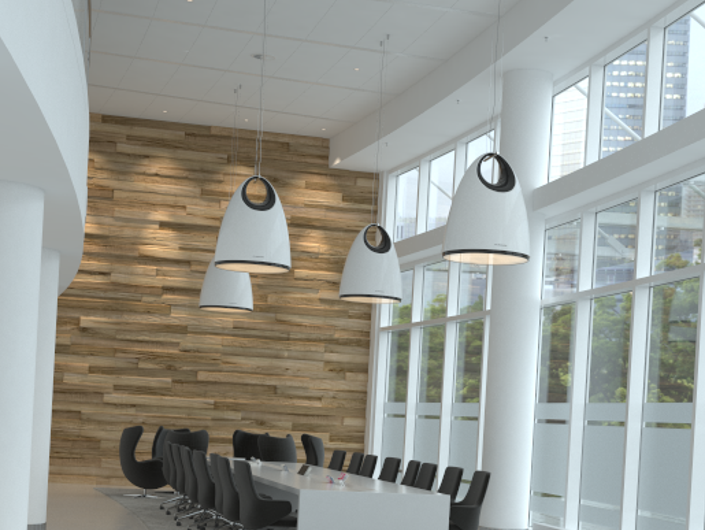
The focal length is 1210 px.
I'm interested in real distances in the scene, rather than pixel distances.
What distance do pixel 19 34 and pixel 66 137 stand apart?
2362 millimetres

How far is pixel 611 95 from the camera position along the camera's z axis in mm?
15565

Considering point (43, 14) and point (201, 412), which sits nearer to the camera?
point (43, 14)

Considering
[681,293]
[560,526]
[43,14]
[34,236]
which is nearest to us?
[43,14]

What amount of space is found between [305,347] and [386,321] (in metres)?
1.60

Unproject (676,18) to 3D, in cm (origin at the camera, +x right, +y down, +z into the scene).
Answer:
(361, -270, 1401)

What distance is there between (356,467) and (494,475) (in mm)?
1979

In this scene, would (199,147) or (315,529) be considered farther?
(199,147)

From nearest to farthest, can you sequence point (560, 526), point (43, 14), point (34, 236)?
point (43, 14), point (34, 236), point (560, 526)

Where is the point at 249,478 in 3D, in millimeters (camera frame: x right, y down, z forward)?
(-971, 2007, 11305)

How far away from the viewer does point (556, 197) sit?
15503 mm

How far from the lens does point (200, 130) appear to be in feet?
75.2

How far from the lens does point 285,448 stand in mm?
18323

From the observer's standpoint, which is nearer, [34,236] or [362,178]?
[34,236]

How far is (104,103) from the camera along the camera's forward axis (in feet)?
71.4

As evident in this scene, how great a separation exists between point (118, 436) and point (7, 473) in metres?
12.9

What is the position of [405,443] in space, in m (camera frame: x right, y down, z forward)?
(0.94, 3.13, 21.23)

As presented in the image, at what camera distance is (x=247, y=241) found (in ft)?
44.7

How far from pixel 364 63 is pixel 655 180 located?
20.1ft

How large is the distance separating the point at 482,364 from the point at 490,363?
2300 mm

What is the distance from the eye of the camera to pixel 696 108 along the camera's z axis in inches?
525

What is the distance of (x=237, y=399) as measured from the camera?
22.5m

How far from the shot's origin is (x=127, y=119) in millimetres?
22645
